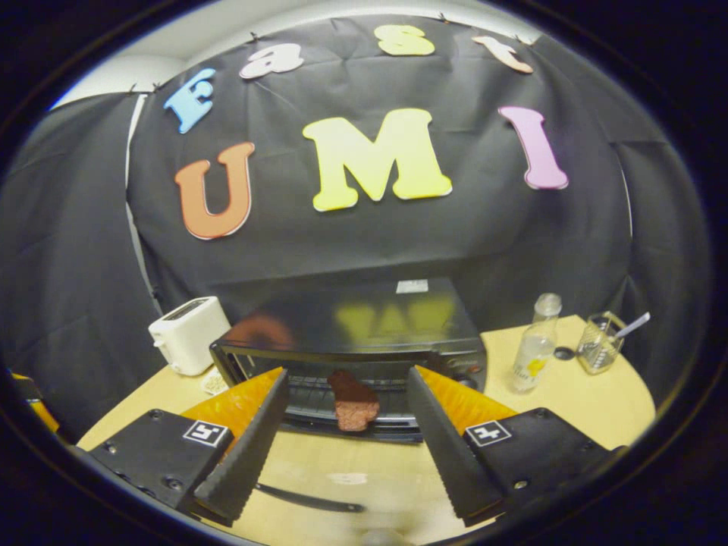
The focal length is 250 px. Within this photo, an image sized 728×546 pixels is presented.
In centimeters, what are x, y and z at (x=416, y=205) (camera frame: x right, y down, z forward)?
(13.4, -19.0, 58.0)

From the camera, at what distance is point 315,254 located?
0.636m

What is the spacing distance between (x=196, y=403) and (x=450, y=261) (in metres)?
0.716

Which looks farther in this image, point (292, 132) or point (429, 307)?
point (292, 132)

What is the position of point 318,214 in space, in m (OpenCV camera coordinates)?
(-0.115, -0.172, 0.612)

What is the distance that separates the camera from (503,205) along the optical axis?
1.778ft

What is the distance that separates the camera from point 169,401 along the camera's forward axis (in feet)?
1.139

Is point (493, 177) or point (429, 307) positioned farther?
point (493, 177)

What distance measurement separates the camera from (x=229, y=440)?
0.192 ft

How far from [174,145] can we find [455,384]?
108.5cm

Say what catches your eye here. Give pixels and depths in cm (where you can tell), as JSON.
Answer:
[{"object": "spoon", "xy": [634, 326]}, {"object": "clear bottle", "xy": [533, 345]}, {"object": "handle", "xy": [305, 499]}, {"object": "black electric oven", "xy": [359, 322], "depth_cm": 30.6}]

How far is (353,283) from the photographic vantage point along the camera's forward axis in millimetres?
634

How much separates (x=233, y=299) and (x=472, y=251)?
723 millimetres

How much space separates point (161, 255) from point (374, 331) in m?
0.897

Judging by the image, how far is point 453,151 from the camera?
0.534 meters

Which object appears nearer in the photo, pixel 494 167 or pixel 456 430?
pixel 456 430

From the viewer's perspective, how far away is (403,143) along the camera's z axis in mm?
545

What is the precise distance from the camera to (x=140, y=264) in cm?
71.0
